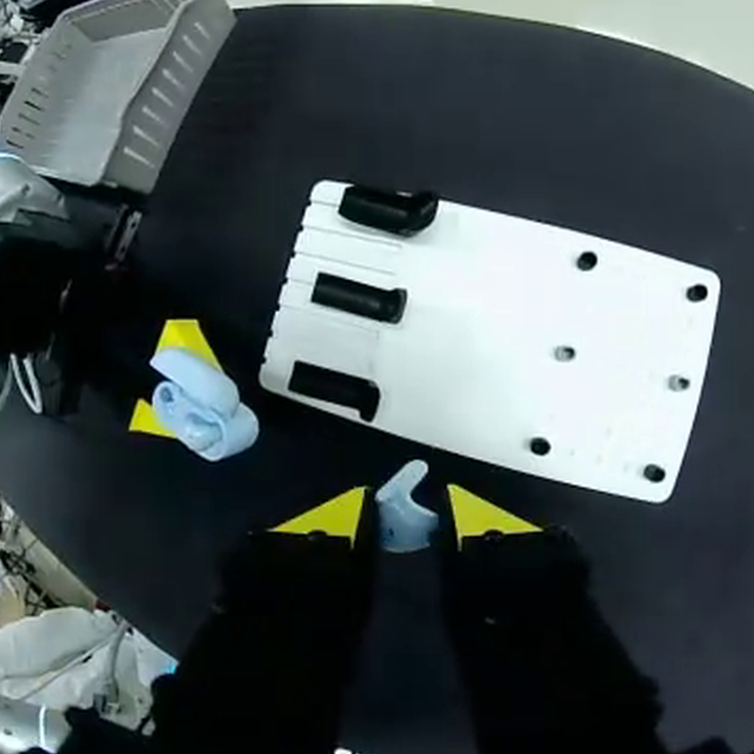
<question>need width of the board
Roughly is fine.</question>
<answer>About 158 mm.</answer>
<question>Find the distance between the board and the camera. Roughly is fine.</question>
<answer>About 278 mm.</answer>
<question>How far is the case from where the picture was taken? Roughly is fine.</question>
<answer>About 173 mm.</answer>
